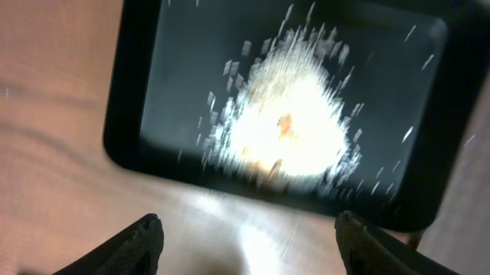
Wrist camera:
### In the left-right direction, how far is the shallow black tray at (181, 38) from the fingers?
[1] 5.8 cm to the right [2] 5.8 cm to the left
2

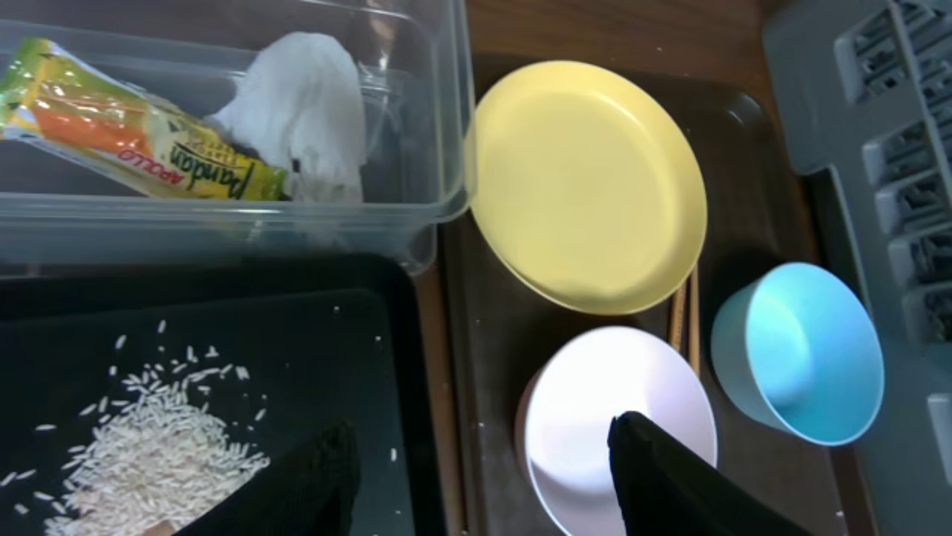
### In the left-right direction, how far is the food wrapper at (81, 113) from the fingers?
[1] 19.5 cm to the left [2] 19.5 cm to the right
1

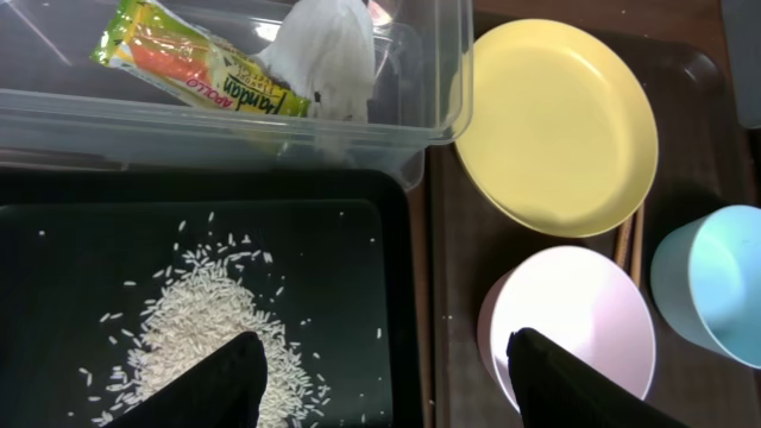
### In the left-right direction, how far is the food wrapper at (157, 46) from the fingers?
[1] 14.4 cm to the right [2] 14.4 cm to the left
2

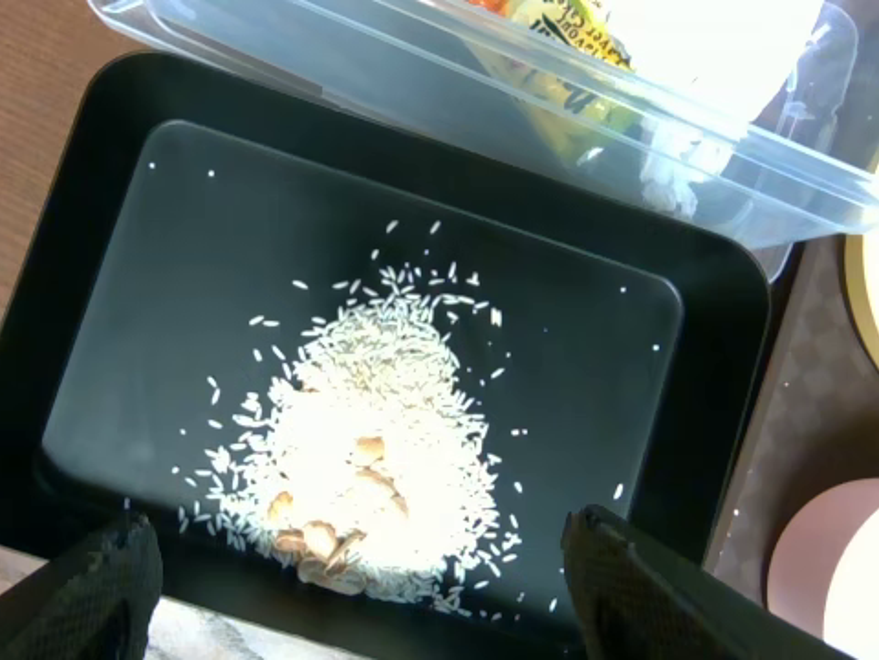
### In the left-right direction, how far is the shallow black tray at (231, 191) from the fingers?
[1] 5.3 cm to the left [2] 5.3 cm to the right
1

